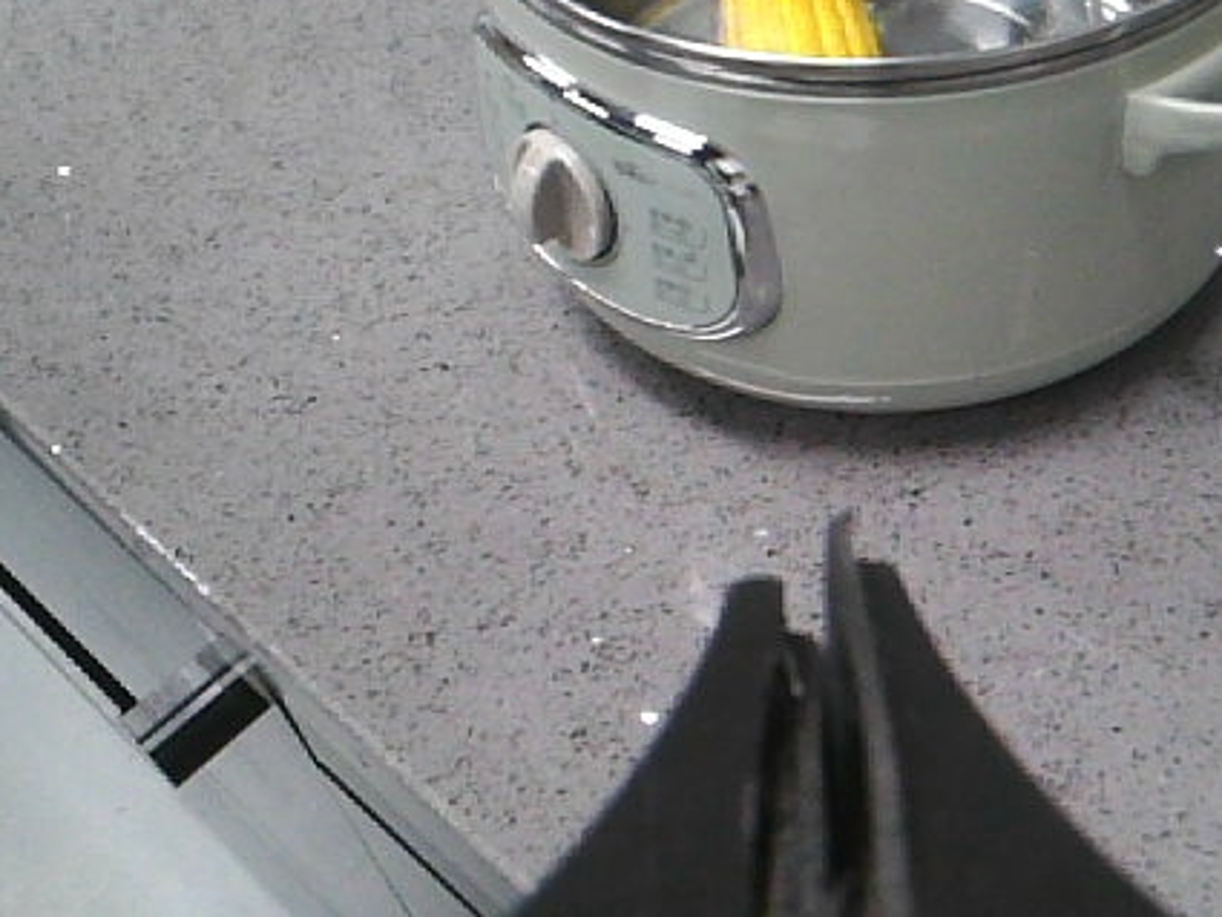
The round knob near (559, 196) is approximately 3.7 cm in width.
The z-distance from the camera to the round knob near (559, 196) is 38.4 cm.
